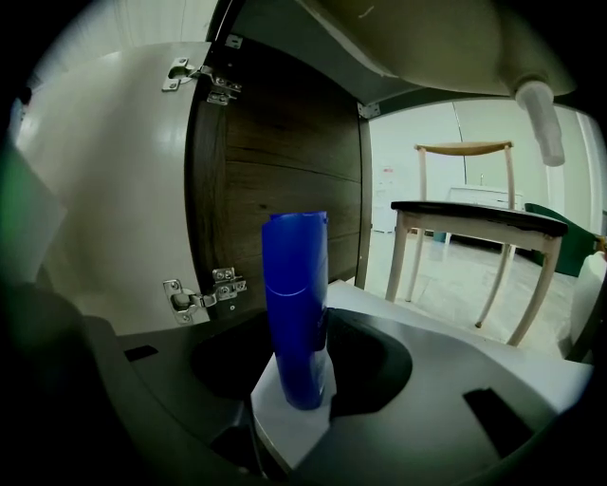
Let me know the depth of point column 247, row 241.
0.196 meters
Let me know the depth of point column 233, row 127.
0.157 meters
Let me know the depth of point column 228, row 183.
0.168 meters
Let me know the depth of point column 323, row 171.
0.281 meters
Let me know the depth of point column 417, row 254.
0.491 meters
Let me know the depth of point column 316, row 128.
0.249 meters
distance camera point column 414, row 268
0.499 meters
